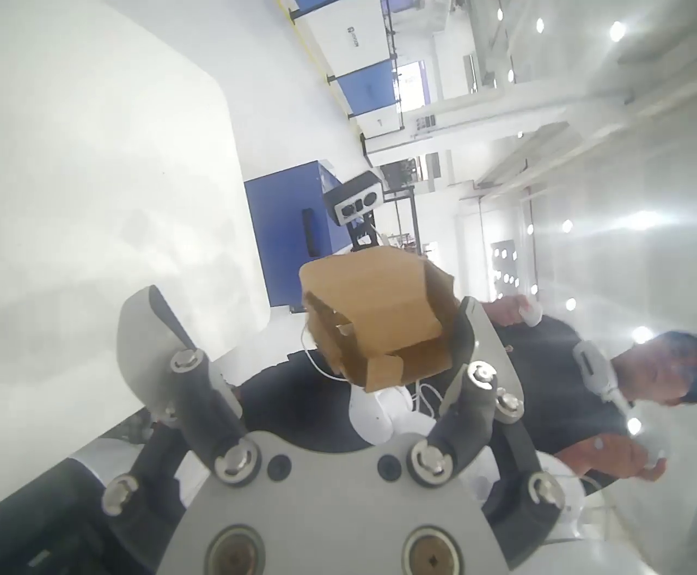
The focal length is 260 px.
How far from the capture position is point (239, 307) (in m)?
0.568

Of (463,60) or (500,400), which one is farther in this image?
(463,60)

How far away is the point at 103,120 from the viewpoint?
335mm

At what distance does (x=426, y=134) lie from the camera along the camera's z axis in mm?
5603

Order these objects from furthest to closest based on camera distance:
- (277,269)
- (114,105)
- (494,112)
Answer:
(494,112) → (277,269) → (114,105)

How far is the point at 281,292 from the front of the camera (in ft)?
2.601

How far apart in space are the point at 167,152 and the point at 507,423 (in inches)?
22.45

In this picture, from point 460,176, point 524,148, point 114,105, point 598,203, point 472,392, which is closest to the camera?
point 472,392

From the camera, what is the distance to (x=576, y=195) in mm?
4666

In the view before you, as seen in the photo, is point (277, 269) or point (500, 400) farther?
point (277, 269)

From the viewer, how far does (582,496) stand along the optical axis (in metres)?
0.321

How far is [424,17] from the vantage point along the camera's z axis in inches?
191.70

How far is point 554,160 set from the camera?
16.145ft

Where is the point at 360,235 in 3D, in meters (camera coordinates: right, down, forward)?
(0.032, -0.074, 0.367)

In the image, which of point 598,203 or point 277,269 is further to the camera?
point 598,203

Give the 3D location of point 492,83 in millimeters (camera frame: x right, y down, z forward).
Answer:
(3196, -4240, 5094)

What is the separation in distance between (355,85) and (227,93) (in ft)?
11.638

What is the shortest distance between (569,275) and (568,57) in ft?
12.600

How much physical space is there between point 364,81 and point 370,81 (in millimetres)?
98

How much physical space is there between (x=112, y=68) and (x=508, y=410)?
0.594 meters

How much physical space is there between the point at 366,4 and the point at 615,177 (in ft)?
14.758

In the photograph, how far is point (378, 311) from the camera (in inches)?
5.17

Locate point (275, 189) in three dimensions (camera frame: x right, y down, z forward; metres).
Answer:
(-0.186, -0.295, 0.774)
